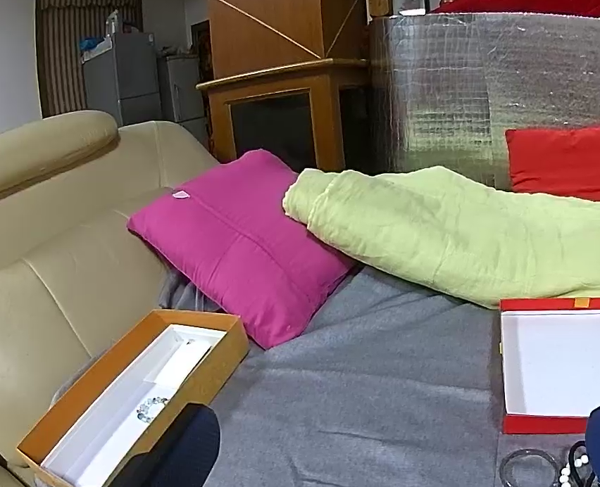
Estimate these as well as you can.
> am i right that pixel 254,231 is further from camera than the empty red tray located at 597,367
Yep.
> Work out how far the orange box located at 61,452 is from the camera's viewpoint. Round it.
Roughly 48 centimeters from the viewpoint.
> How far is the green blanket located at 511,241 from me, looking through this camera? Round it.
I'd say 68 centimeters.
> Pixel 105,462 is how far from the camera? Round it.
It's roughly 47 centimeters from the lens.
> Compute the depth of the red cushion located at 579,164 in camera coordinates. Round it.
Roughly 96 centimeters.
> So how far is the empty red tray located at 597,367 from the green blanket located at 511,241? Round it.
Around 28 centimeters, point to point.
